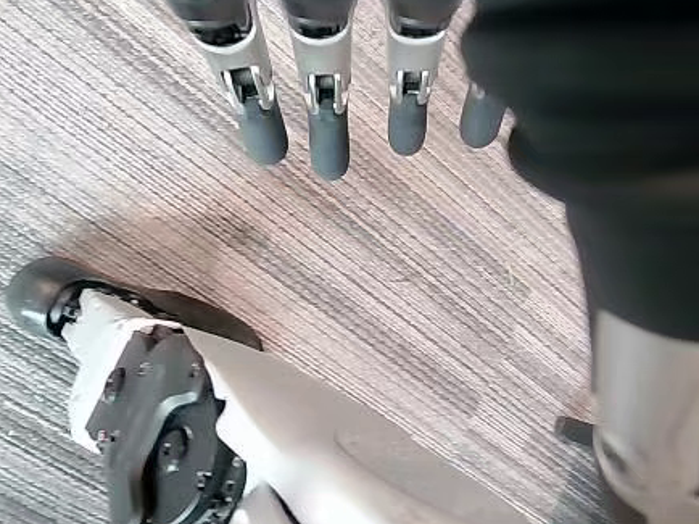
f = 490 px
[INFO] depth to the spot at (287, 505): 9.6 centimeters
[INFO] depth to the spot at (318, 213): 46.0 centimeters
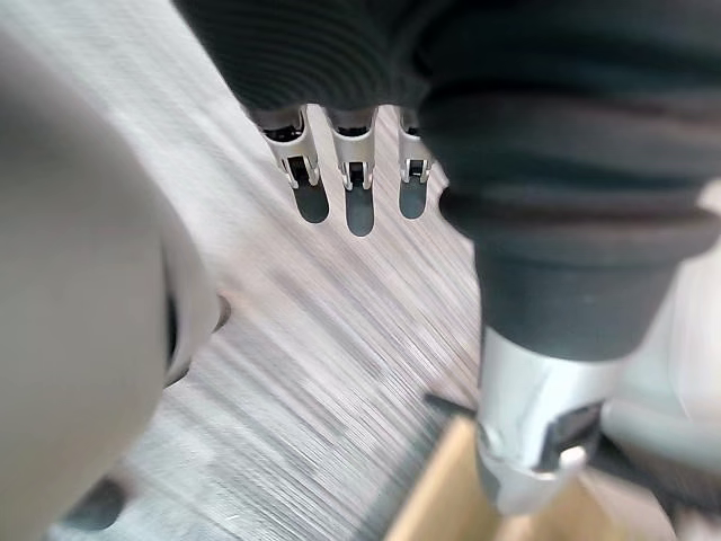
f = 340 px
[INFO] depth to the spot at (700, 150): 4.6 centimeters
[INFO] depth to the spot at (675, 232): 5.2 centimeters
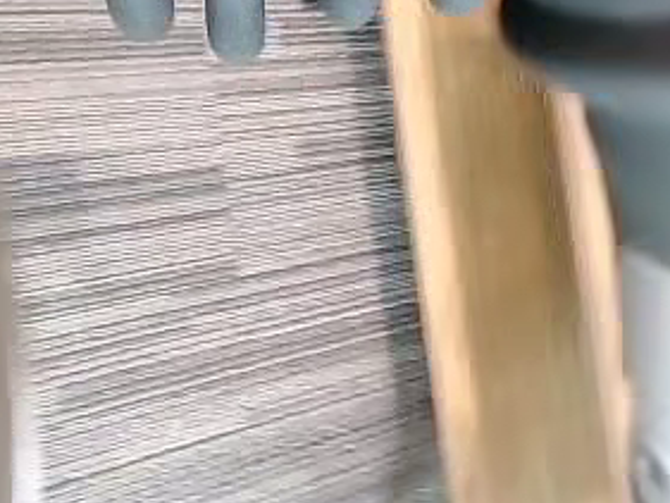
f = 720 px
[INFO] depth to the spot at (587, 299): 47.5 centimeters
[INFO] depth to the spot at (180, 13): 56.9 centimeters
